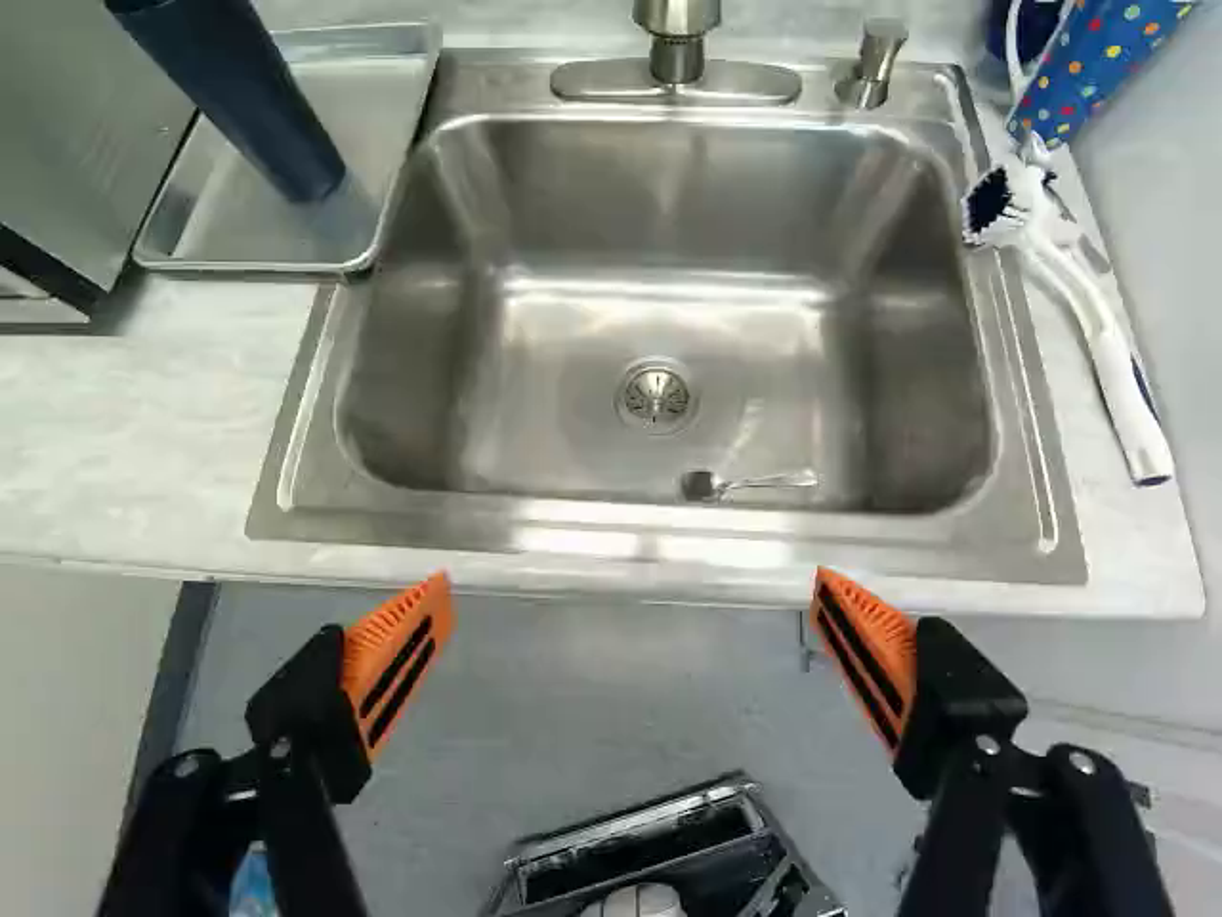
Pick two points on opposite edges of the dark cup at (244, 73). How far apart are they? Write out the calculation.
Actual span ~ 7.7 cm
Endpoints: (202, 113), (276, 43)
Apparent span = sqrt((276 - 202)**2 + (113 - 43)**2) = 102 px
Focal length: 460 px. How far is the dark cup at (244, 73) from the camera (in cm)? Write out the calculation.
Distance from the camera = focal length * actual span / apparent span = 460 * 7.7 / 102 = 34.7 cm
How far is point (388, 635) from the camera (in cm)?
13.8
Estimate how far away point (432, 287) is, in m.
0.501
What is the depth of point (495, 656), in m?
1.087
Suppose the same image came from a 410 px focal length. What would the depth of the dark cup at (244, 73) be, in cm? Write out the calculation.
Distance from the camera = focal length * actual span / apparent span = 410 * 7.7 / 102 = 31.0 cm
